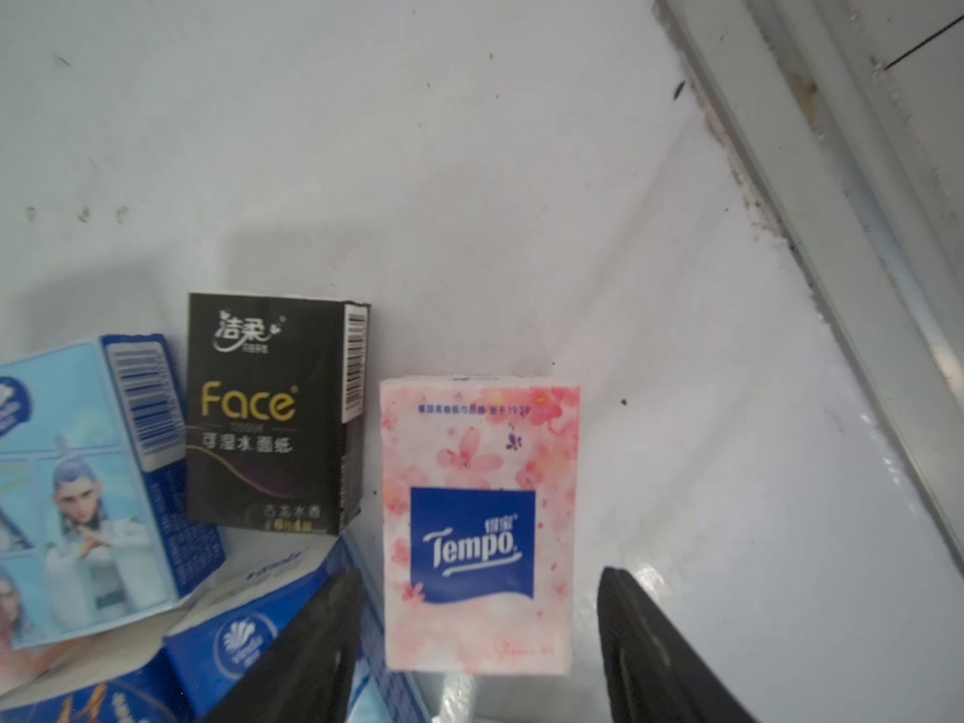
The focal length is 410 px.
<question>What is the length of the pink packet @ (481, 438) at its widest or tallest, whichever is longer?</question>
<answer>about 2.8 inches</answer>
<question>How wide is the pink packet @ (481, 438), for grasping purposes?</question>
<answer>about 1.9 inches</answer>
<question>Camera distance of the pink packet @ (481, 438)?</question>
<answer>about 3.9 inches</answer>
